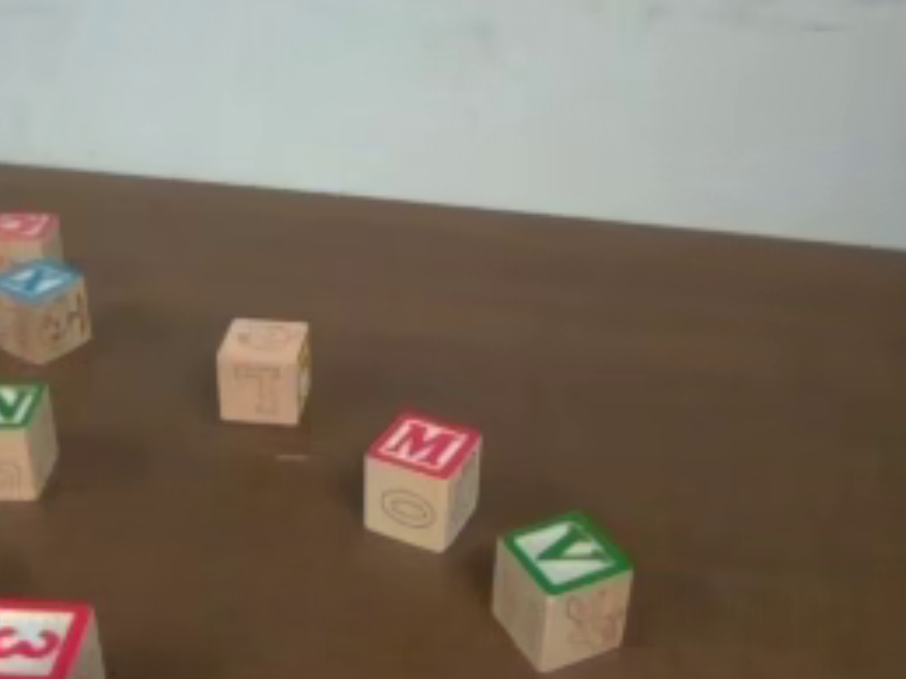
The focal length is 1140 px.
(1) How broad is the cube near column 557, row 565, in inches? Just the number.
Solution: 1.7
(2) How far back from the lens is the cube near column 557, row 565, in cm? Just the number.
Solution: 32.9
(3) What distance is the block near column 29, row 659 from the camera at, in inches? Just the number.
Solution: 11.5
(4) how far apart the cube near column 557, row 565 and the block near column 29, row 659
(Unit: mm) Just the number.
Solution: 146
